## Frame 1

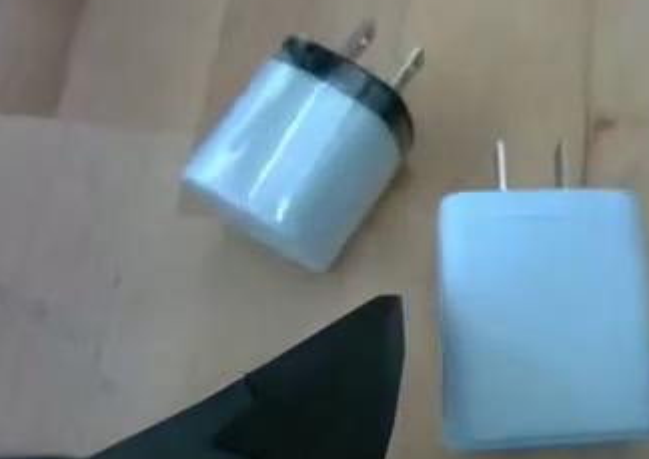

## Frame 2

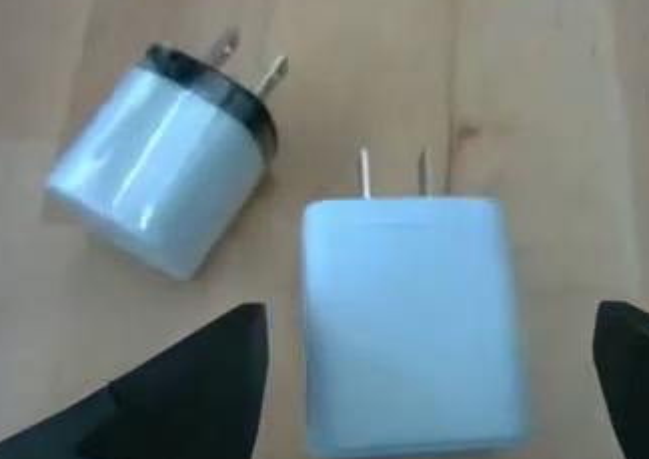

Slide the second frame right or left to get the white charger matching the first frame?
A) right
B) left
A) right
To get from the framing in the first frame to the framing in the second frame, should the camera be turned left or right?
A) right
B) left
A) right
